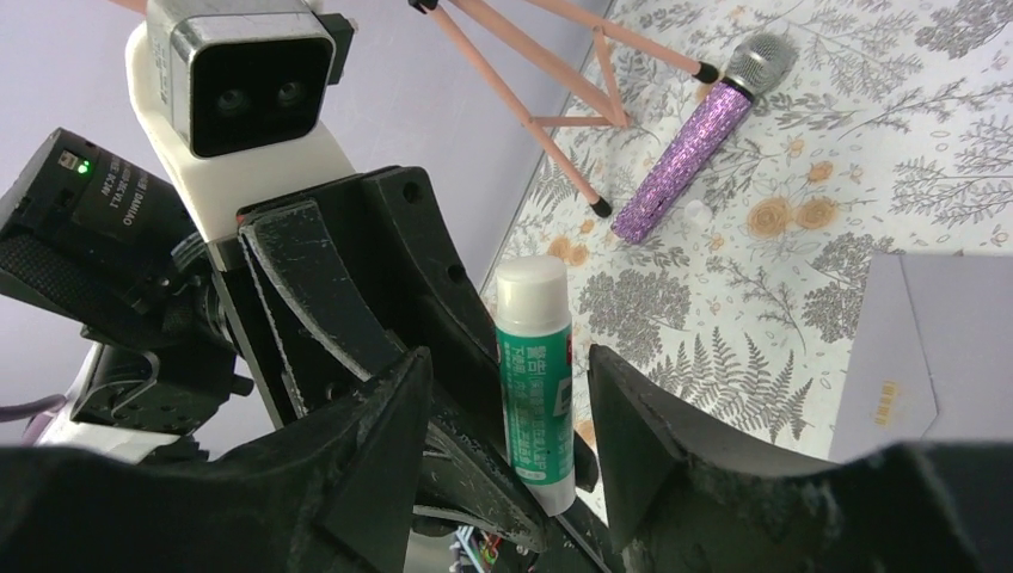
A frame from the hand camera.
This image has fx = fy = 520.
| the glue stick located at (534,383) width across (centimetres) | 2 |
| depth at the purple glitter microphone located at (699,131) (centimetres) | 52 |
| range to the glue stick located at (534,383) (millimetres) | 133 |
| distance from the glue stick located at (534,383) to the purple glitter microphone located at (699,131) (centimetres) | 46 |
